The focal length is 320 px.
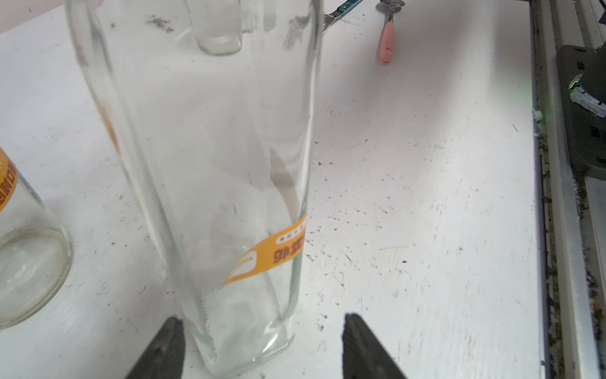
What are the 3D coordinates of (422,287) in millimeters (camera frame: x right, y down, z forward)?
(76, 58, 232)

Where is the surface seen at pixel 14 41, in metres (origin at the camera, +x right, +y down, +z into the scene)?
(-0.434, -0.207, 0.407)

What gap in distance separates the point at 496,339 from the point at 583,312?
6.2 centimetres

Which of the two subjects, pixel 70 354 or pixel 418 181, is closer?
pixel 70 354

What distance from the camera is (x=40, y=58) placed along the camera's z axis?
0.380 metres

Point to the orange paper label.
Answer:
(274, 251)

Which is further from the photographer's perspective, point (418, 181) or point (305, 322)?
point (418, 181)

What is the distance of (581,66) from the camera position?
1.256 ft

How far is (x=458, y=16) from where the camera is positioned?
0.469 metres

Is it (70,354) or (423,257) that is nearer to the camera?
(70,354)

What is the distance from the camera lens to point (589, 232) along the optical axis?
271 mm

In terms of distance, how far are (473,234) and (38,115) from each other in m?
0.431

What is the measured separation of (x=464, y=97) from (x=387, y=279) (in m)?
0.225

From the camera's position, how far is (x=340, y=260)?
238mm

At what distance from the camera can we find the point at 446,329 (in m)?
0.218

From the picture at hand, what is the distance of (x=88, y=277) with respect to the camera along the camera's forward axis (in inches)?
8.53

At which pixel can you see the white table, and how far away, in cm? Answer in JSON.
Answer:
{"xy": [423, 162], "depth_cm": 29.8}

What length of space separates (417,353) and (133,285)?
18.3cm

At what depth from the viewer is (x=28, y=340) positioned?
0.192m
